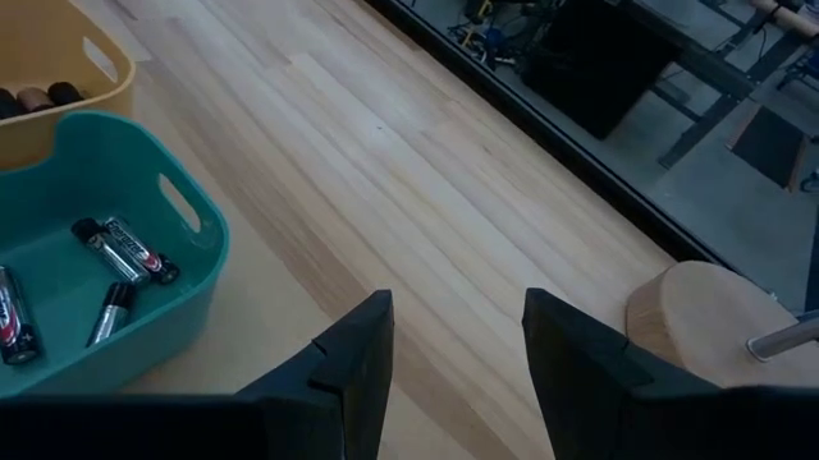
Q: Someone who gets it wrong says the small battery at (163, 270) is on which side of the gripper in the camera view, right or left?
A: Right.
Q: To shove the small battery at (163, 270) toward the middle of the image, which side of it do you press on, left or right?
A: Left.
